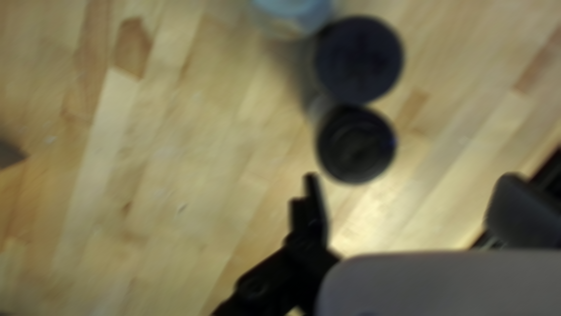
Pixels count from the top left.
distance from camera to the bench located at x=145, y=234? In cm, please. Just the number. 31.9
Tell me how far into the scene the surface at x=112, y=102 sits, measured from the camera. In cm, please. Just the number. 27.0
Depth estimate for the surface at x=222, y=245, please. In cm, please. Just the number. 32.2
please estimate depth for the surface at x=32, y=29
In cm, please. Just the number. 25.0
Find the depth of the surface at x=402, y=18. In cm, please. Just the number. 24.2
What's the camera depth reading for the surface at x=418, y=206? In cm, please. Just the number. 30.1
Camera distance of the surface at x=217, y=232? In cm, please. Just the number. 31.6
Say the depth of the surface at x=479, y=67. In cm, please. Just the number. 25.4
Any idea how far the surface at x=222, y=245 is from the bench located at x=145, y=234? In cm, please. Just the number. 7.9
